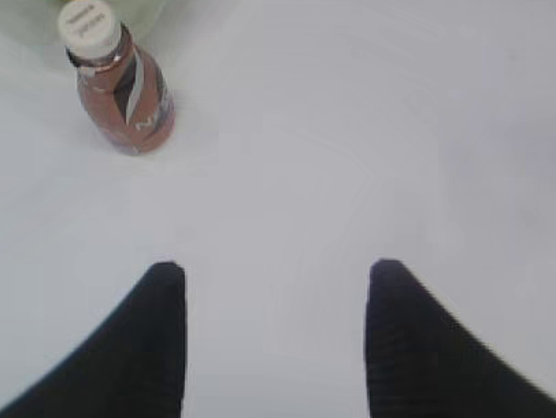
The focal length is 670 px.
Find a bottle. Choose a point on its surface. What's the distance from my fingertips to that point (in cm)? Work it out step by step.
Where the fingertips would meet: at (276, 310), depth: about 12.0 cm
Bottle: at (121, 85), depth: about 40.8 cm
Forward = object depth - fingertip depth = 40.8 - 12.0 = 28.8 cm
Right of the fingertips: about -8.9 cm
Down from the fingertips: about -6.0 cm
Distance = sqrt(forward^2 + right^2 + down^2) = sqrt(28.8^2 + (-8.9)^2 + (-6.0)^2) = 30.7 cm
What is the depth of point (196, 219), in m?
0.494
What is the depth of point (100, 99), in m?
0.417
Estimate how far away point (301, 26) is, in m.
0.545
